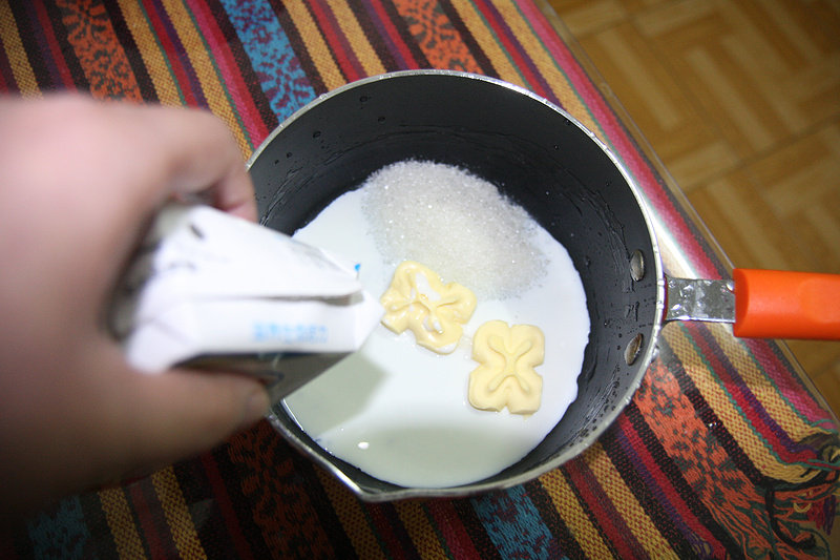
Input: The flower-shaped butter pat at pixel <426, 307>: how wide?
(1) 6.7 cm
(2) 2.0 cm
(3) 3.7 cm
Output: (3)
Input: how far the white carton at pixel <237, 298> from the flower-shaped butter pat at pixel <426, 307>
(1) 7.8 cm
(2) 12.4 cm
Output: (2)
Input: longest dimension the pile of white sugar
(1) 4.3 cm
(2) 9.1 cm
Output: (2)
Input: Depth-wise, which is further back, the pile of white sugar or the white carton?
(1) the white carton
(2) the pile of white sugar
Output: (2)
